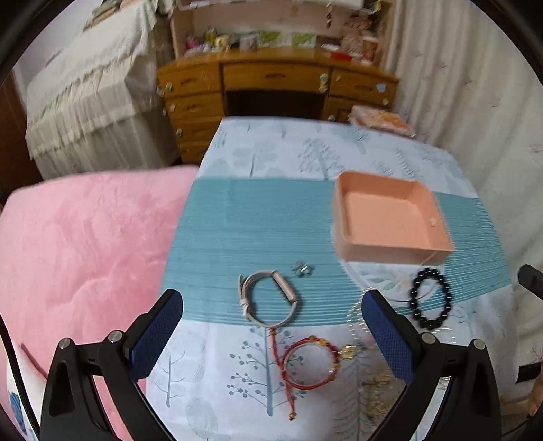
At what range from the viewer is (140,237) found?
0.421m

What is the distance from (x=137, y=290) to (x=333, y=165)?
1.497 ft

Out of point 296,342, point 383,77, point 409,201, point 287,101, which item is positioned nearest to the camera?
point 296,342

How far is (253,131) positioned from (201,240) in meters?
0.277

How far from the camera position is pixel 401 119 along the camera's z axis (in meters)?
0.761

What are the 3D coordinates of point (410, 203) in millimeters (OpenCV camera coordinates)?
(248, -33, 322)

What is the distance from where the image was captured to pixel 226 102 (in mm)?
943

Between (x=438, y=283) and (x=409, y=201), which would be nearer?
(x=438, y=283)

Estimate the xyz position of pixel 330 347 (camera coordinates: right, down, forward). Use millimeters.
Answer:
(66, 138, 197)

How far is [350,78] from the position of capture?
77.4 cm

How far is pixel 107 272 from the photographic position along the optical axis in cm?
37.3

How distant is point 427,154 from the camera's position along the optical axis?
1.417 feet

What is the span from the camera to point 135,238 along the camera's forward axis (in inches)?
16.48

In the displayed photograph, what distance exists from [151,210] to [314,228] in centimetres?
39.4

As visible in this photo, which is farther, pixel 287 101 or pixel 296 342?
pixel 287 101

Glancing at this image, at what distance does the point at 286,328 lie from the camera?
0.214 m

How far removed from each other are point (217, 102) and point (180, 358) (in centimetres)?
106.8

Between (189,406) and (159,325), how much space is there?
7.08 inches

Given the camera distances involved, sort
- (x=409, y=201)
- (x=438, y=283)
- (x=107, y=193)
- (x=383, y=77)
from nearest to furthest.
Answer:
(x=438, y=283) < (x=409, y=201) < (x=107, y=193) < (x=383, y=77)

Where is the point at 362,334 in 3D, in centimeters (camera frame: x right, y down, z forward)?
(10.7, 13.1, 20.6)

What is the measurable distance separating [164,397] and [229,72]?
1.101 m

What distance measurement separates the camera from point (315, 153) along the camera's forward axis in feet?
1.287

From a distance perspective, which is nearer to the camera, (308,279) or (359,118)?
(308,279)
